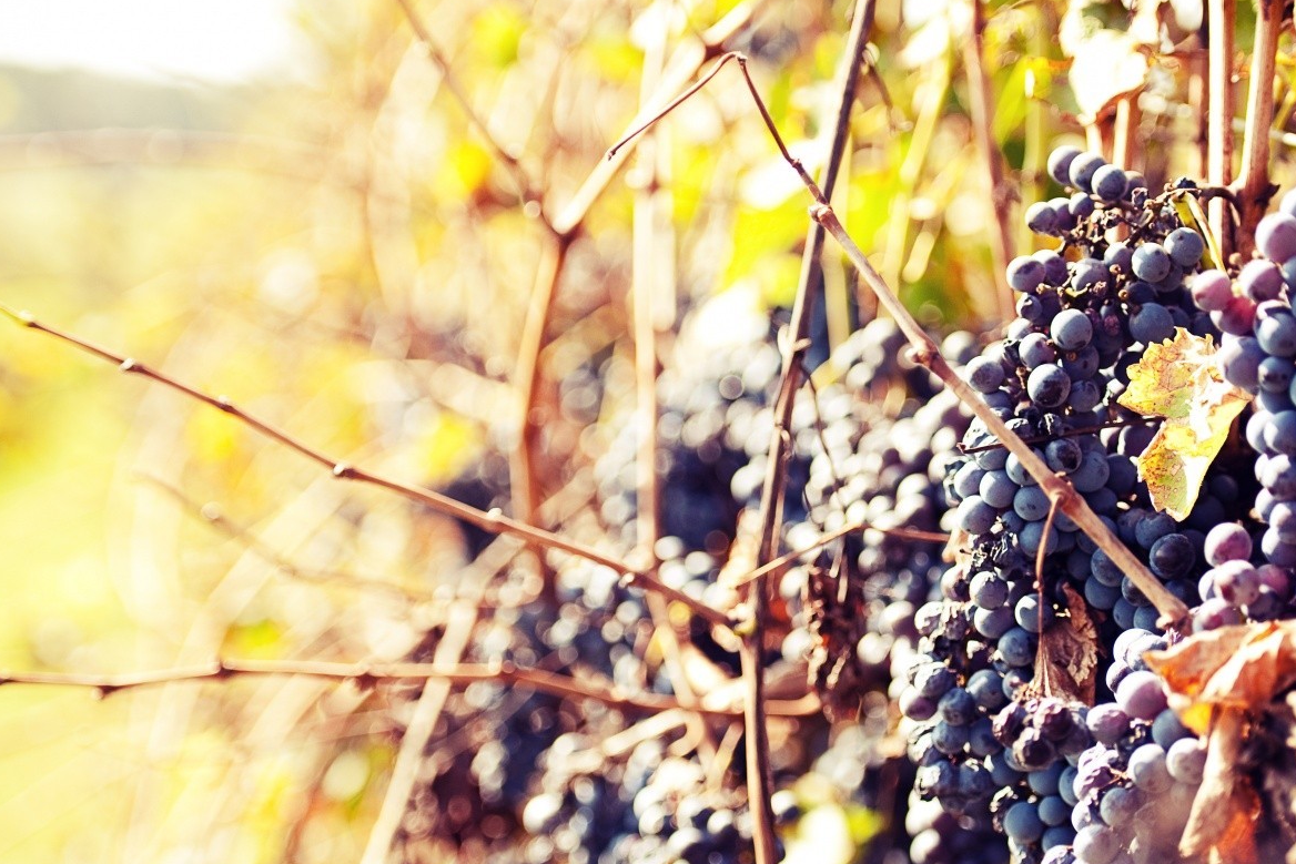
Between the yellow leaf near 1183,416 and the vine branch near 282,435, how far is it, in centimeters?

Approximately 30.1 cm

Q: distance between the surface at 918,210 and the surface at 1192,206, in centimeters?

Approximately 21.1 cm

Check whether the distance from the camera to the vine branch near 282,435 exceeds 70 cm.

No

Say the depth of the yellow leaf near 1183,416. (Unit: centimeters)

Approximately 39.0 cm

How far is the surface at 918,210 from where the picture was taken, in centimeters?

Approximately 60.6 cm

What is the true 3D distance from the surface at 1229,708 to the surface at 1135,303, in centimeters?

Approximately 12.9 cm

Can you tell how far the surface at 1135,303 is from the camera, in centimeters?

Approximately 41.3 cm

